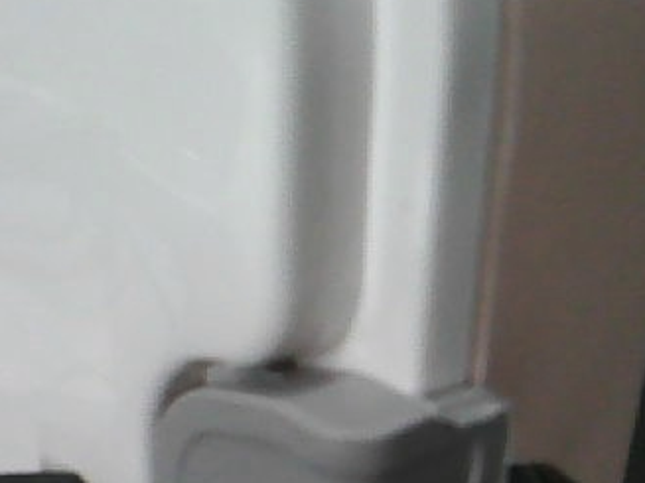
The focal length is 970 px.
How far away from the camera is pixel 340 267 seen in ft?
0.275

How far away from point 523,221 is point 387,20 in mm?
22

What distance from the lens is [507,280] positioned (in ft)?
0.289

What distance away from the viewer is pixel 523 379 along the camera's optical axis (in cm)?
9.6

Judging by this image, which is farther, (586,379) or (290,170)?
(586,379)

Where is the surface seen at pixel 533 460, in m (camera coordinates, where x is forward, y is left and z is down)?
(0.104, -0.022, 0.023)

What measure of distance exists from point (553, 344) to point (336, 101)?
36 mm

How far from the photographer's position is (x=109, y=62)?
3.53 inches

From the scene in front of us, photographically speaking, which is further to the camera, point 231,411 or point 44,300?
point 44,300

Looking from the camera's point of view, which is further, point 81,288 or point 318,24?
point 81,288

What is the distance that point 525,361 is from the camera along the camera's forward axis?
0.312ft

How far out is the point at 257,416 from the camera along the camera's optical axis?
84 millimetres

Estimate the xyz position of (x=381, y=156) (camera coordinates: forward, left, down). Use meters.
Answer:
(0.081, -0.005, -0.007)

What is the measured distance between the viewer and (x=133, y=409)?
99mm

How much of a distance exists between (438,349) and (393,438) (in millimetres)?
11

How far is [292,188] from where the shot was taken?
0.080 metres

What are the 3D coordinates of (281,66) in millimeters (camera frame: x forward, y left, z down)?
(77, 3, -14)

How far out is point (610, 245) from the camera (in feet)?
0.330

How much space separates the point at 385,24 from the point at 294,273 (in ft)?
0.070

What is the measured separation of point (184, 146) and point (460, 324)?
0.094 ft
